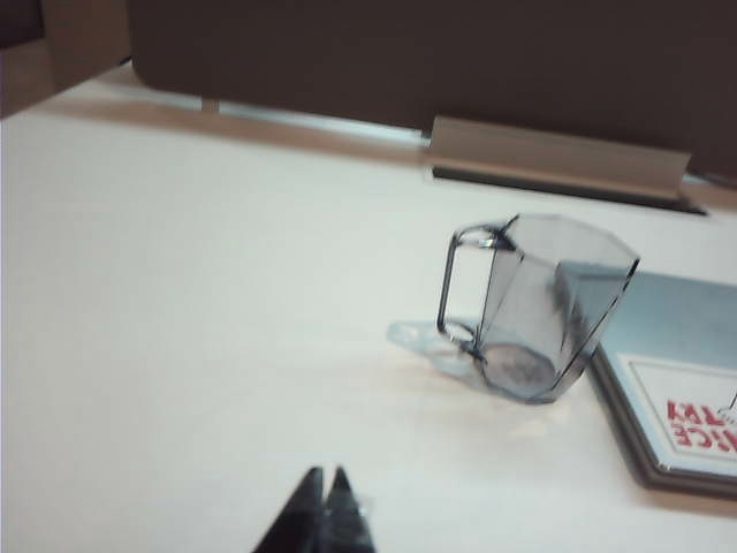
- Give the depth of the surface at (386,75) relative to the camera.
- 71.8cm.
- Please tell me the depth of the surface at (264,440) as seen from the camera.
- 28.5cm.
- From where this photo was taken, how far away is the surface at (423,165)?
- 71.0cm.
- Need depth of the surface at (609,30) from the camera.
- 67.9cm.
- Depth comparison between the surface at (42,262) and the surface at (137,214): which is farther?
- The surface at (137,214).
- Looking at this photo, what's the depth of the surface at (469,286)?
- 45.5cm.
